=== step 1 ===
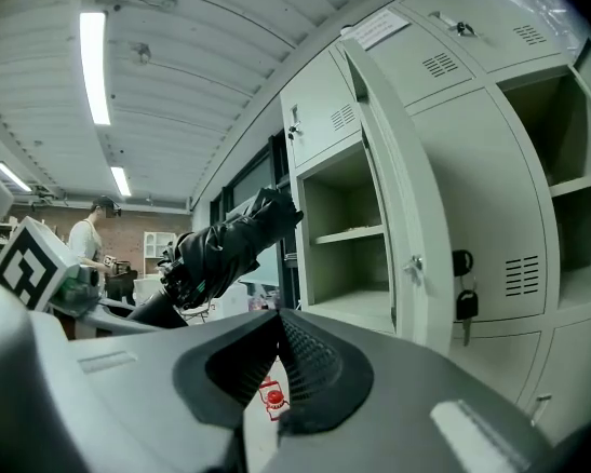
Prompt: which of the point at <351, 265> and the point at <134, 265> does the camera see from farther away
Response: The point at <134, 265>

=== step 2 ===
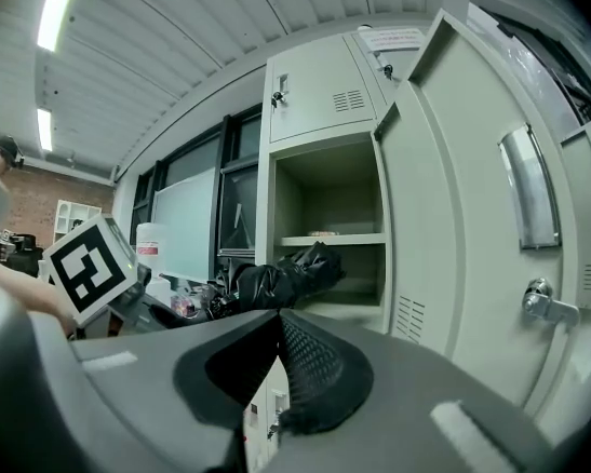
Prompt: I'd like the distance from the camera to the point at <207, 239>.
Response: About 1.39 m

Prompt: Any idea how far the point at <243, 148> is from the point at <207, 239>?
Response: About 0.96 m

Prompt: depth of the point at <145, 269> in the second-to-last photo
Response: About 2.94 m

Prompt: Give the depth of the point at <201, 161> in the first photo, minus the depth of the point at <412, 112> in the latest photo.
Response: 2.19 m

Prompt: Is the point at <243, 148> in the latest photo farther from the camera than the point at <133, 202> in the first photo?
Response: No

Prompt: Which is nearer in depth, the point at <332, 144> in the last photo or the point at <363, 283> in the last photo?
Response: The point at <332, 144> in the last photo

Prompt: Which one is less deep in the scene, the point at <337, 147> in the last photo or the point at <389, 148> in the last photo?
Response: The point at <389, 148> in the last photo

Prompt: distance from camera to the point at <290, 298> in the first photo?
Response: About 1.54 m

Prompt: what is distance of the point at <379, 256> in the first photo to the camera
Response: About 0.69 m

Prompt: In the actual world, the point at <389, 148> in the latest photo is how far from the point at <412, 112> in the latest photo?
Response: About 0.09 m

